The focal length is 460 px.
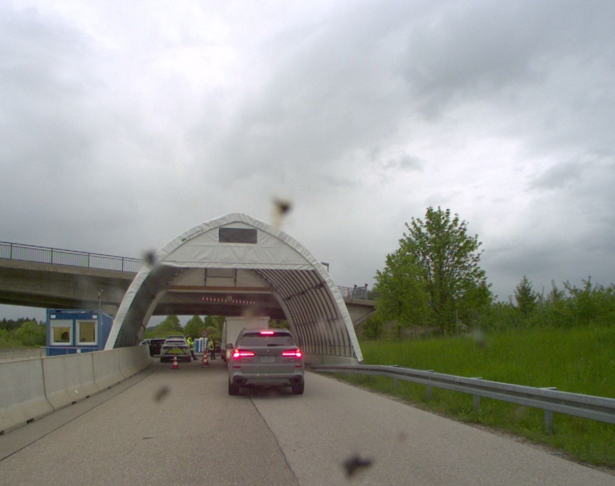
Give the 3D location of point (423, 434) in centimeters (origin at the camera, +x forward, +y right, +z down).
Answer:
(657, 173, 281)

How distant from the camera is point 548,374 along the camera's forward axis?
32.7ft

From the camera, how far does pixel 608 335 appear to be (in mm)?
11235

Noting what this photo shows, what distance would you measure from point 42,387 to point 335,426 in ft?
20.2

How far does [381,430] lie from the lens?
6.92 metres

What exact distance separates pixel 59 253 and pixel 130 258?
5.06 meters

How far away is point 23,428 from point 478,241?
3477 centimetres

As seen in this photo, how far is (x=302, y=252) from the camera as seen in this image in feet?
65.6

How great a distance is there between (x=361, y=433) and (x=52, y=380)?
6904mm

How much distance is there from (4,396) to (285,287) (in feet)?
67.8

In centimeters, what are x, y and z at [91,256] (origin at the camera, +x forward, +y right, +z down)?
(3244, -1580, 92)

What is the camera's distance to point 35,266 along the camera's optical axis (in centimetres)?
2971

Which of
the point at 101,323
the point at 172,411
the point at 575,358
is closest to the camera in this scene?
the point at 172,411

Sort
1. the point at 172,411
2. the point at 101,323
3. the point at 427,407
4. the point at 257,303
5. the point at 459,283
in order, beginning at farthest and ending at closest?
the point at 257,303 > the point at 459,283 > the point at 101,323 > the point at 427,407 > the point at 172,411

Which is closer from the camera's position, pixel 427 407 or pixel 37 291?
pixel 427 407

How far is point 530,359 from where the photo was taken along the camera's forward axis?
447 inches

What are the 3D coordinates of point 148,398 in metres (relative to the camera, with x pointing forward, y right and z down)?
(10.56, -3.99, 3.76)

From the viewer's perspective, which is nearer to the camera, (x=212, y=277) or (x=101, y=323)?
(x=101, y=323)

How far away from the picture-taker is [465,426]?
7.27 m

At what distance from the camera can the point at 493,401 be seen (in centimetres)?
878

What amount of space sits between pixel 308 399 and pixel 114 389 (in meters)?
6.46

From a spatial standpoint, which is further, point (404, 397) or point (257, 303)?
point (257, 303)

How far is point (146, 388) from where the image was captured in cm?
1287
